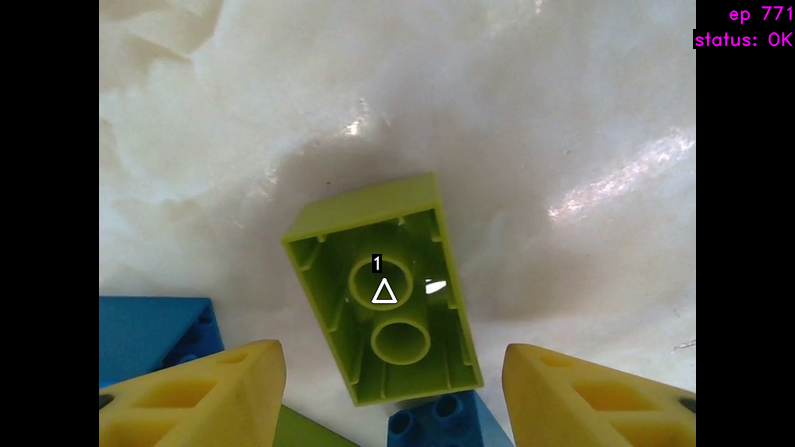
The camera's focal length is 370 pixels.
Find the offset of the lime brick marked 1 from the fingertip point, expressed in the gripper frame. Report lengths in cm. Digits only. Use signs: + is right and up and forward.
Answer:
(-0.2, 2.3, -0.2)
